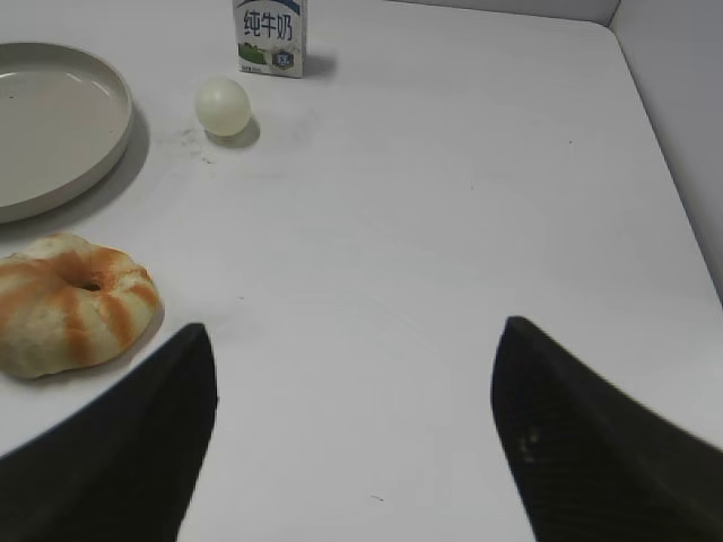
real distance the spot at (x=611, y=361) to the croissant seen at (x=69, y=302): 34.7 centimetres
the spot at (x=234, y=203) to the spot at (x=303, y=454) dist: 21.4 centimetres
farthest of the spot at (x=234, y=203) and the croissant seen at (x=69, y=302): The spot at (x=234, y=203)
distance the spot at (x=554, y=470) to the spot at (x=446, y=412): 26.6 centimetres
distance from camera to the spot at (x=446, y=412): 34.9 centimetres
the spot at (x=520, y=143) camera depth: 50.8 centimetres
